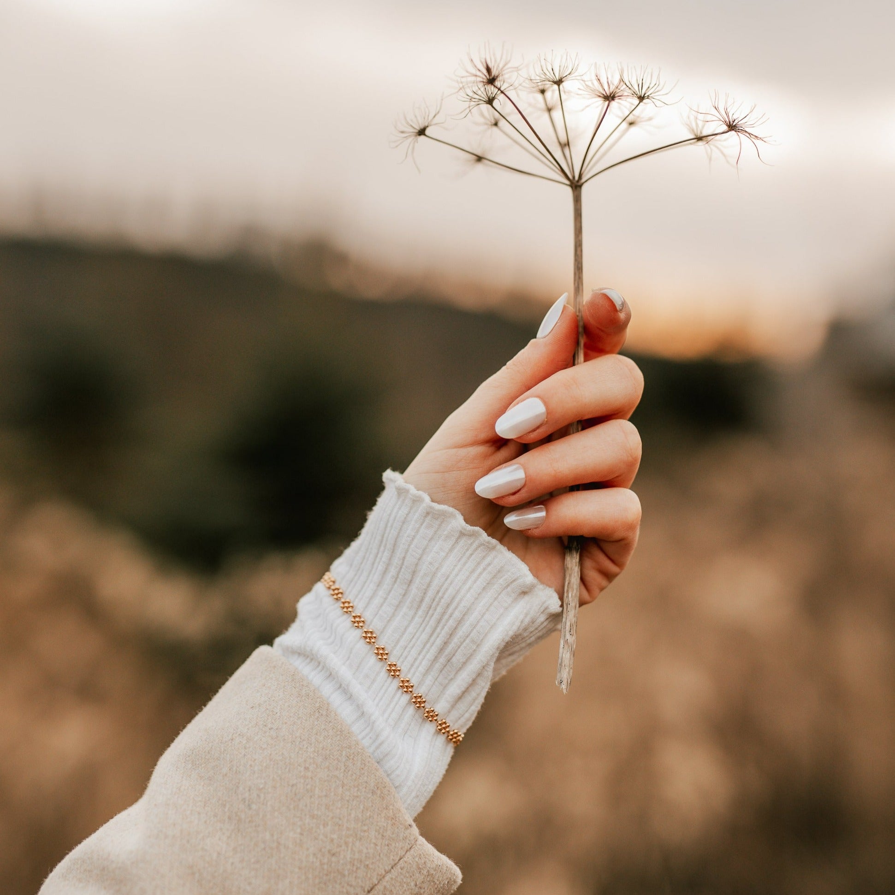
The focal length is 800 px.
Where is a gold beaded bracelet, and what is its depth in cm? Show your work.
Location: (390, 667)
Endpoints: (322, 577), (454, 743)
Span in the image = √((454 - 322)² + (743 - 577)²) = 212 px
Actual span ≈ 6.6 cm
Distance = focal length × actual span / span in the image = 800 × 6.6 / 212 = 24.9 cm
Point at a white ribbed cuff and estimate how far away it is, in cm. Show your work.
Location: (419, 627)
Endpoints: (379, 764), (454, 509)
Span in the image = √((454 - 379)² + (764 - 509)²) = 266 px
Actual span ≈ 8.2 cm
Distance = focal length × actual span / span in the image = 800 × 8.2 / 266 = 24.7 cm
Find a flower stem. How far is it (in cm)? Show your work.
Location: (575, 426)
Endpoints: (567, 691), (578, 186)
Span in the image = √((578 - 567)² + (691 - 186)²) = 505 px
Actual span ≈ 14.5 cm
Distance = focal length × actual span / span in the image = 800 × 14.5 / 505 = 23.0 cm
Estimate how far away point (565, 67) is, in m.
0.237
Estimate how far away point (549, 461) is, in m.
0.239
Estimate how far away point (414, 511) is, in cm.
25.2
